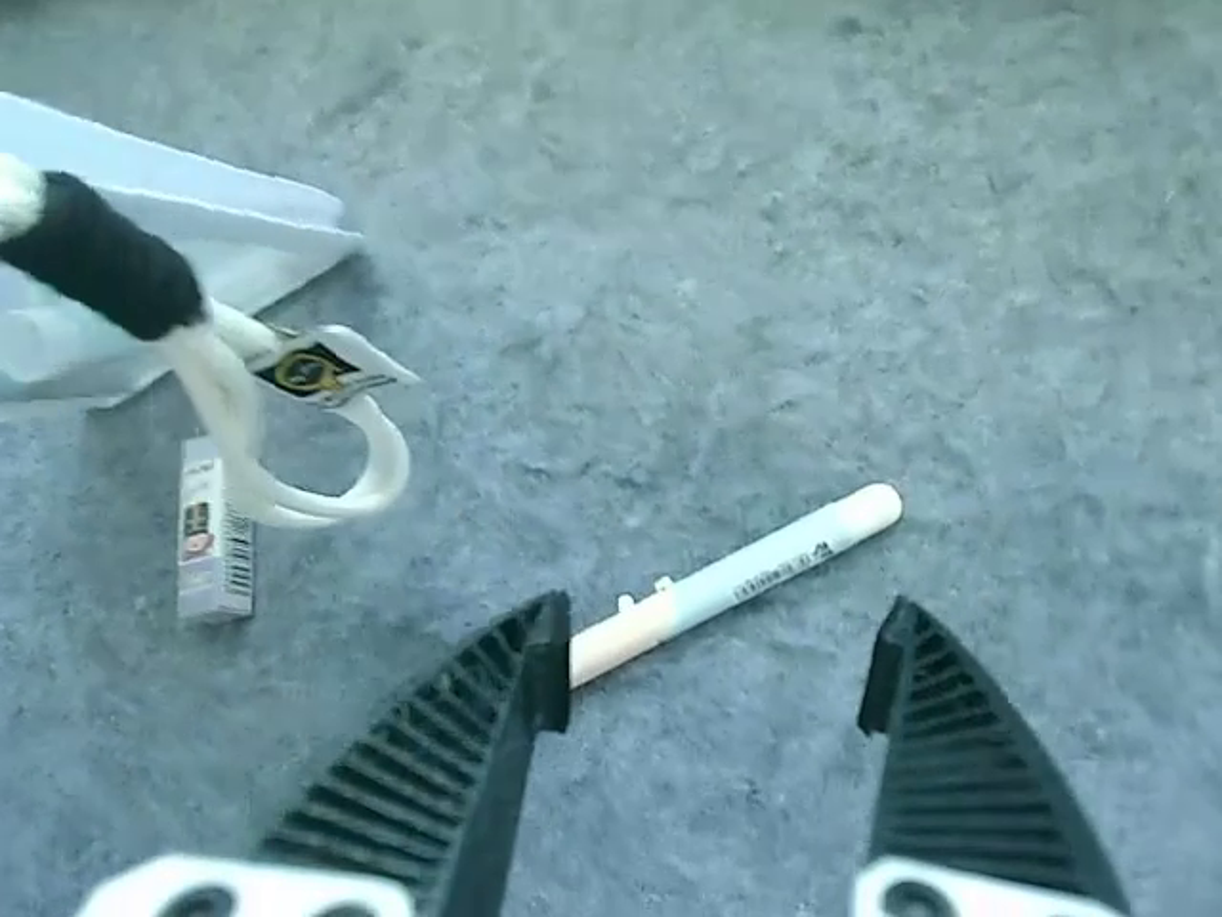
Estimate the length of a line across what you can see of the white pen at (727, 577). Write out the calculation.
Real span ≈ 1.2 cm
Edge pixels: (719, 560), (740, 602)
Span in the image = √((740 - 719)² + (602 - 560)²) = 47 px
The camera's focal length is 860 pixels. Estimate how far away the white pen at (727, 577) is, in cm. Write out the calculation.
Depth = focal length · real span / span in the image = 860 · 1.2 / 47 = 22.0 cm
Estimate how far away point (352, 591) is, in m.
0.26
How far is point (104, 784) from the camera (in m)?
0.27
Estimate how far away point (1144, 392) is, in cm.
20.6
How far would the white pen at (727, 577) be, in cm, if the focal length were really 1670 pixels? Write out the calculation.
Depth = focal length · real span / span in the image = 1670 · 1.2 / 47 = 42.6 cm
